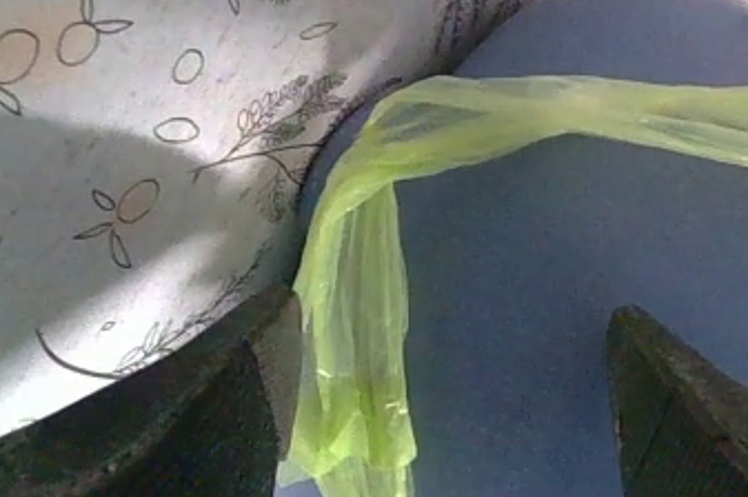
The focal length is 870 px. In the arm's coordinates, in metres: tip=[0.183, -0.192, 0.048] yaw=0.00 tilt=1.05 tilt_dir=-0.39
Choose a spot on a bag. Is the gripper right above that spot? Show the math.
Bag: pixel (351, 342)
Spot straight below the gripper: (349, 248)
Gap right in the image ≈ -0.013 m
Gap up in the image ≈ -0.009 m
Image right, in the arm's axes = (cos(yaw), sin(yaw)) = (cos(0.00), sin(0.00)) = (1.000, 0.000)
Image up, in the arm's axes = (-sin(yaw), cos(yaw)) = (0.000, 1.000)
Move = gap right × image right + gap up × image up = -0.013 × (1.000, 0.000) + (-0.009) × (0.000, 1.000) = (-0.013, -0.009) m
Goal = tip + move = (0.183, -0.192) + (-0.013, -0.009) = (0.170, -0.201) m
Length of the move = √((-0.013)² + (-0.009)²) = 0.016 m
Lined up (within 0.02 m)? 0.016 < 0.02, so yes
